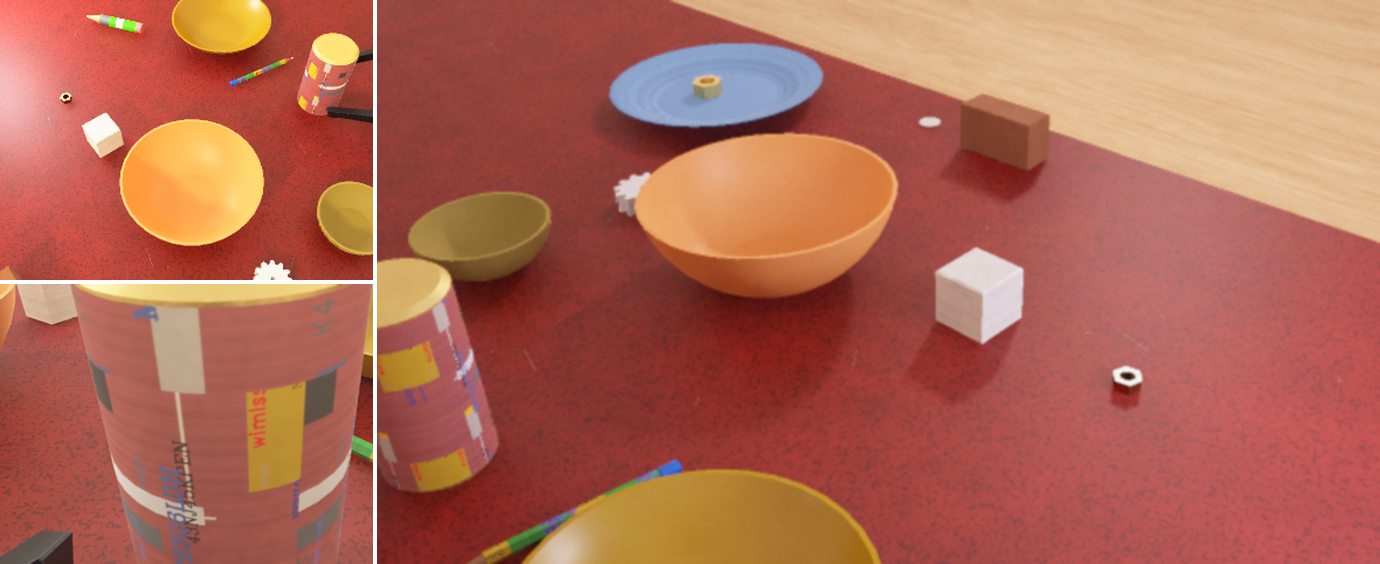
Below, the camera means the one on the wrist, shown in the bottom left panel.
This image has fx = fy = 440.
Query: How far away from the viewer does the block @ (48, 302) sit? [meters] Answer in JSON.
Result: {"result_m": 0.387}
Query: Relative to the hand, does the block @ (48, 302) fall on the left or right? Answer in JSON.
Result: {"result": "left"}
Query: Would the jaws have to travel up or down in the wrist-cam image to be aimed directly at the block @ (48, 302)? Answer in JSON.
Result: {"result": "up"}
